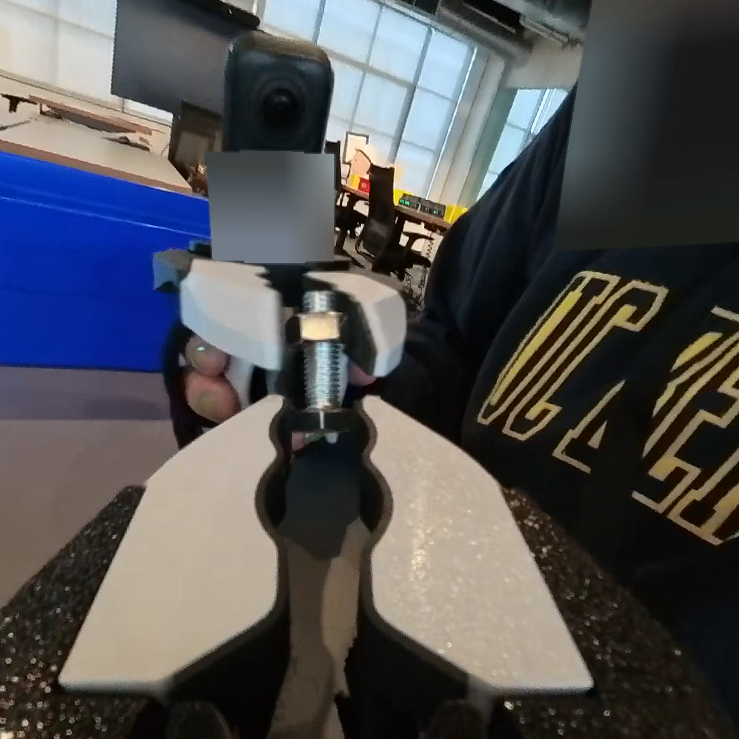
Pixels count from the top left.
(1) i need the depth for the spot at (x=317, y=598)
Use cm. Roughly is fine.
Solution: 21 cm.
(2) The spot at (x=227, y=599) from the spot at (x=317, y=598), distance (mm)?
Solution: 162 mm.
